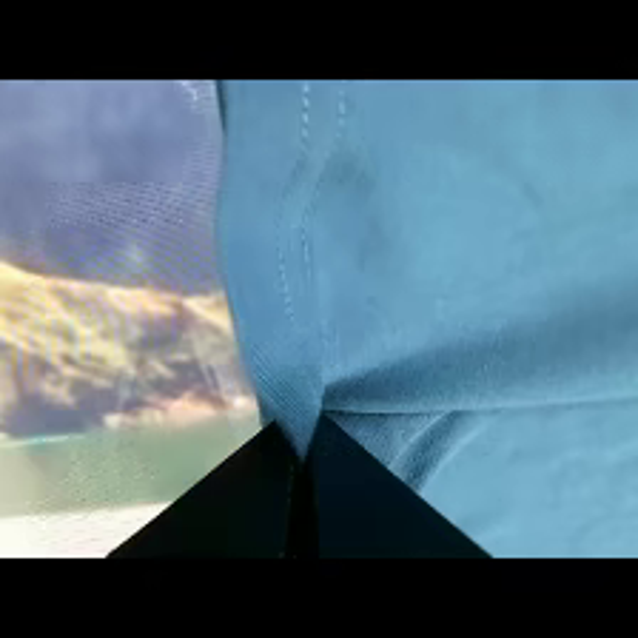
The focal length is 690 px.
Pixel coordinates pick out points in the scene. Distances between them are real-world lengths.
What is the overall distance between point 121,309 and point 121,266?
12 millimetres

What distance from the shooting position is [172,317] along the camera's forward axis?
0.180 metres

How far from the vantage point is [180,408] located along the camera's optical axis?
0.644ft

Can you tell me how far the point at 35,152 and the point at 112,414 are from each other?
75mm

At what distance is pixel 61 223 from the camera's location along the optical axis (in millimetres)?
163

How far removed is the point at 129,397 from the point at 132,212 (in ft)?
0.182

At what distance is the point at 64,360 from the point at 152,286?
34mm

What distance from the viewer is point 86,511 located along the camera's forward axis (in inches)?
8.20

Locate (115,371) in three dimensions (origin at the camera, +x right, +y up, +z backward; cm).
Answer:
(-5.0, -1.1, -18.7)

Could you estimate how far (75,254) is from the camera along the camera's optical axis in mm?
168

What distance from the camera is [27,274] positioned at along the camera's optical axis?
170 mm

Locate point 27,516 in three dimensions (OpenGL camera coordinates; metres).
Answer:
(-0.083, -0.057, -0.209)

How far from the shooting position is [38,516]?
20.9 centimetres

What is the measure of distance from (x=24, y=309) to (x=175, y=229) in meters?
0.045

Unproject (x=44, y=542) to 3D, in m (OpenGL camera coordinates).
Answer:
(-0.079, -0.067, -0.214)

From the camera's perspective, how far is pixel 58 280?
0.171 m

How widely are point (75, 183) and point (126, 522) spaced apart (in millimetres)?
110

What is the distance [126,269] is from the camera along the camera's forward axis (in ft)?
0.561
